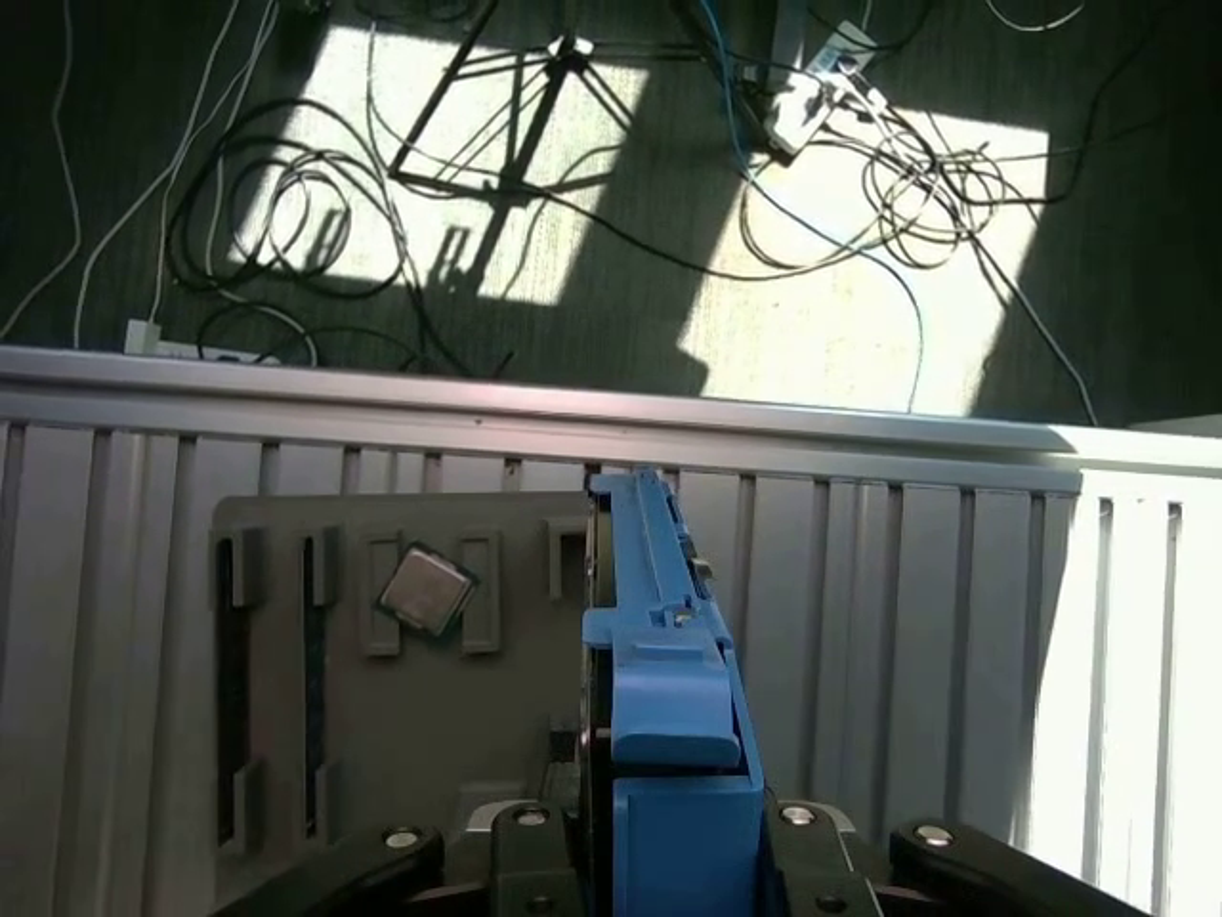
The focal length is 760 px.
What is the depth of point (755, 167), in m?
1.246
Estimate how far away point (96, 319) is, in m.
1.162
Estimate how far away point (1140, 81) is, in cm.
129.0
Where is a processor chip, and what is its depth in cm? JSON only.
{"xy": [426, 593], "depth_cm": 35.3}
